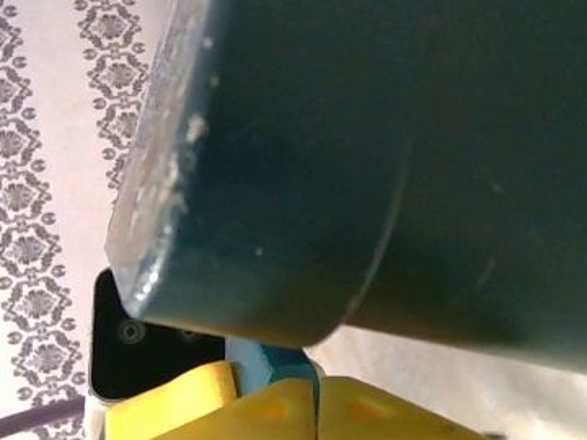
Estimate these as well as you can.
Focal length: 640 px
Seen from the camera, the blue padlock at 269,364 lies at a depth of 4.1 in.
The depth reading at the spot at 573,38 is 2.6 in.
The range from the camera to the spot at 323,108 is 2.5 in.
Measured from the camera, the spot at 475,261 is 2.8 in away.
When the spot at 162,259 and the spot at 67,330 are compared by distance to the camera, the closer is the spot at 162,259.
